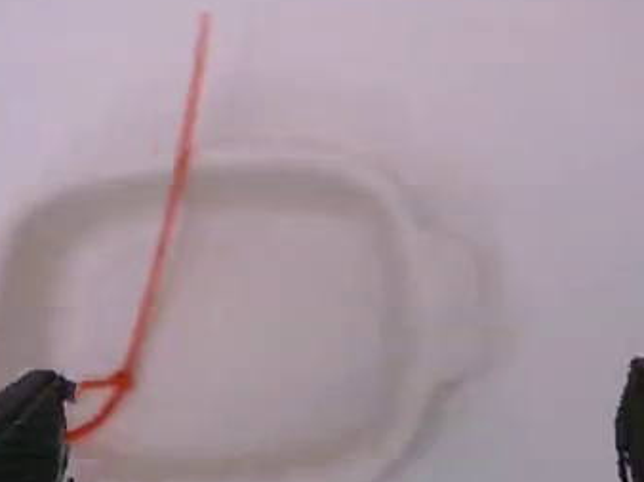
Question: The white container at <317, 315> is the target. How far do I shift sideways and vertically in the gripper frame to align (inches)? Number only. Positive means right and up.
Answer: (-0.5, -6.1)

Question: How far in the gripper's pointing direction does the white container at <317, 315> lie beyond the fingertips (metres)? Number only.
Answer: 0.205

